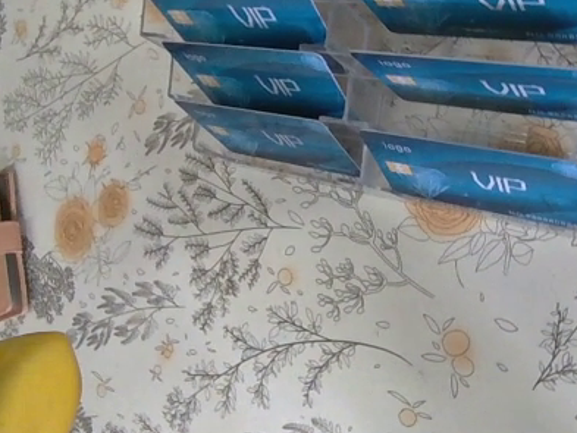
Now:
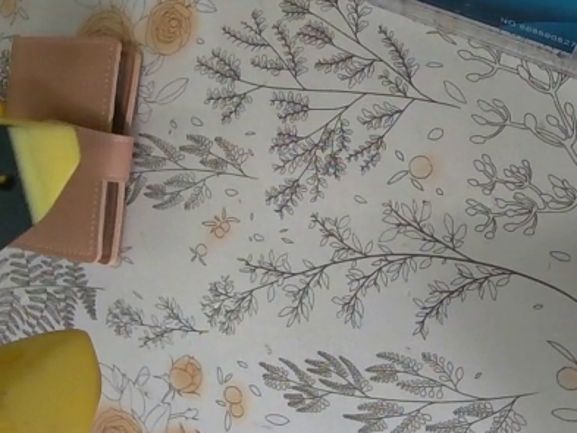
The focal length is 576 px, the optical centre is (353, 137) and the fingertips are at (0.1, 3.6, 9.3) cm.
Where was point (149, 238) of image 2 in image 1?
[121, 368]
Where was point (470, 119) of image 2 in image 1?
[308, 235]
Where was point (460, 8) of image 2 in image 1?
[282, 159]
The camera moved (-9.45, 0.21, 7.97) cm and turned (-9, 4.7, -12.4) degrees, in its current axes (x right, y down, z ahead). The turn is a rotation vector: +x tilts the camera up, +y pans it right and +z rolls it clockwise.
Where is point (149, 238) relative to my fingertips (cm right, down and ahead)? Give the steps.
Match in image 1: (121, 368)
Lens distortion: small
Corrected for the turn = (121, 368) rotated by (9, -4.7, 12.4) degrees = (41, 217)
Parallax in x = 41 - 149 = -108 px
Pixels from centre = 41 - 353 = -312 px
Depth = (focal length × move right - pixels from centre × move ahead) / parallax = (576 × (-9.45) - (-312) × 7.97) / (-108) = (-5443.2 - (-2486.64)) / (-108) = -2956.56 / (-108) = 27.4 cm
Right of the camera = (x - centre x) × depth / focal length = (149 - 353) × 27.4 / 576 = -9.7 cm
Down from the camera = (y - centre y) × depth / focal length = (238 - 137) × 27.4 / 576 = 4.8 cm
From the fingertips = (right, down, depth) - fingertips = (-9.7, 4.8, 27.4) - (0.1, 3.6, 9.3) = (-9.8, 1.2, 18.1) cm
Between the fingers? no
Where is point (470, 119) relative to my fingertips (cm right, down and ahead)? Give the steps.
Match in image 1: (308, 235)
Lens distortion: small
Corrected for the turn = (308, 235) rotated by (9, -4.7, 12.4) degrees = (251, 128)
Parallax in x = 251 - 470 = -219 px
Pixels from centre = 251 - 353 = -102 px
Depth = (focal length × move right - pixels from centre × move ahead) / parallax = (576 × (-9.45) - (-102) × 7.97) / (-219) = (-5443.2 - (-812.94)) / (-219) = -4630.26 / (-219) = 21.1 cm
Right of the camera = (x - centre x) × depth / focal length = (470 - 353) × 21.1 / 576 = 4.3 cm
Down from the camera = (y - centre y) × depth / focal length = (119 - 137) × 21.1 / 576 = -0.7 cm
From the fingertips = (right, down, depth) - fingertips = (4.3, -0.7, 21.1) - (0.1, 3.6, 9.3) = (4.2, -4.3, 11.8) cm
Between the fingers? no
